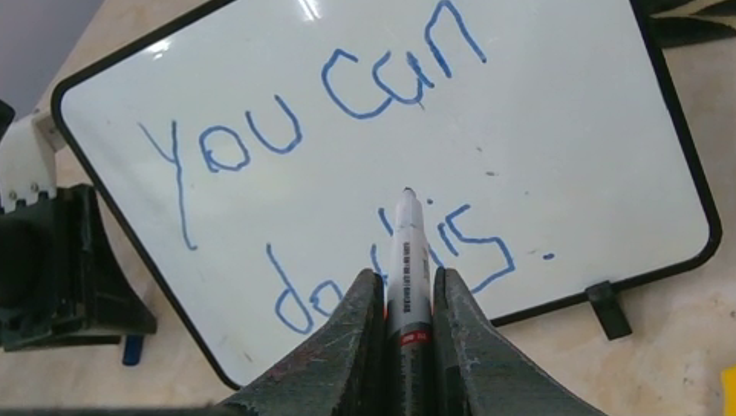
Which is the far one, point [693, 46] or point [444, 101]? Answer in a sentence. Seen from the camera, of point [693, 46] and point [444, 101] the further one is point [693, 46].
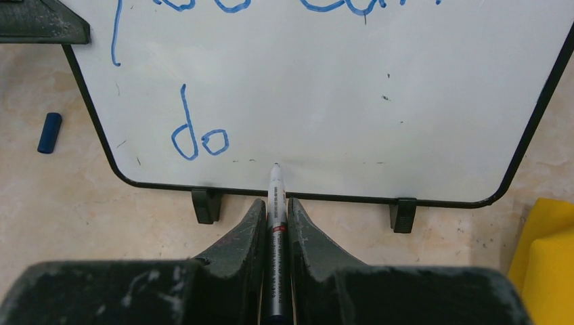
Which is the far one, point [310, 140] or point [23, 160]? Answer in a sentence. Seen from the camera, of point [310, 140] and point [23, 160] the further one is point [23, 160].
